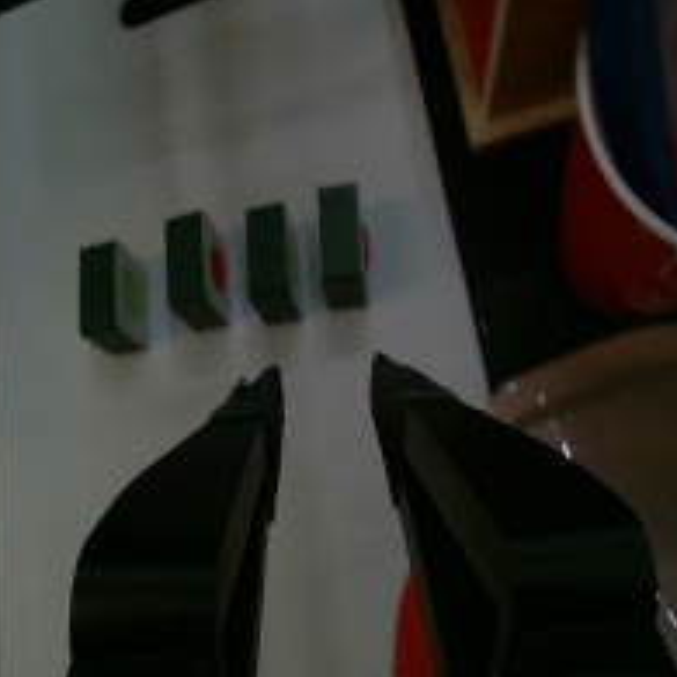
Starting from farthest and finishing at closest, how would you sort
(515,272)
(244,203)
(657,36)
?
(244,203) → (515,272) → (657,36)

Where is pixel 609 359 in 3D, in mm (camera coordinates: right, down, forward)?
(124, 7, 258)

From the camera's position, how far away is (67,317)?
1.014ft

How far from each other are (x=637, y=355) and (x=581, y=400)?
0.03 metres

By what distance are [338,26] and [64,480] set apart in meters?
0.25

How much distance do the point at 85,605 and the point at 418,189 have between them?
0.26 meters

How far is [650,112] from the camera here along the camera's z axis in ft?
0.64

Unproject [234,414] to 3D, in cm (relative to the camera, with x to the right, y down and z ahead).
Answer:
(-2.2, 1.2, 11.1)

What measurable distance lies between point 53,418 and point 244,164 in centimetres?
15.4

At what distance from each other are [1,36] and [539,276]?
1.231 ft

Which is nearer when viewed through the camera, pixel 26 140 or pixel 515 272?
pixel 515 272

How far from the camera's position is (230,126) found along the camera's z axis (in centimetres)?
32.2

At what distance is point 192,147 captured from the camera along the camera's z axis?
0.32 meters

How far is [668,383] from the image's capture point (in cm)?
26.1

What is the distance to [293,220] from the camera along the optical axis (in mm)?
304

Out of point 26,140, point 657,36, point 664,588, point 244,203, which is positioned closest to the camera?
point 657,36

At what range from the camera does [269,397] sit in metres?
0.12

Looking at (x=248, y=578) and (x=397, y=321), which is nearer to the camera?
(x=248, y=578)

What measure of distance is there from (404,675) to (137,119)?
0.28 meters

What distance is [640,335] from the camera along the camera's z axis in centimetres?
25.7

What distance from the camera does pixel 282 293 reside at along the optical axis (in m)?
0.26

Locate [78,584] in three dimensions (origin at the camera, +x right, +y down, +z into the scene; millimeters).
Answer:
(-34, 24, 69)

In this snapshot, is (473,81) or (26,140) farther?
(26,140)
